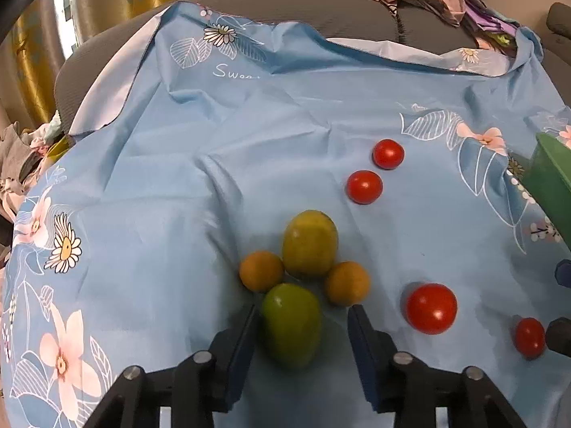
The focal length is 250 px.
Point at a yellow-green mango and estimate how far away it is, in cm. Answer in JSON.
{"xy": [310, 243], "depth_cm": 13.5}
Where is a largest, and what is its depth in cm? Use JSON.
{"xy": [431, 307], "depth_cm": 12.2}
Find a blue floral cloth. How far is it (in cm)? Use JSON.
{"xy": [178, 195], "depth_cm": 15.3}
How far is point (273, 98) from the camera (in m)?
0.229
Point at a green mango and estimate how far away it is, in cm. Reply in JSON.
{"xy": [291, 324], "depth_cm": 11.2}
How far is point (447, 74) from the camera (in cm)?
40.7
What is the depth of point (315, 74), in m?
0.355
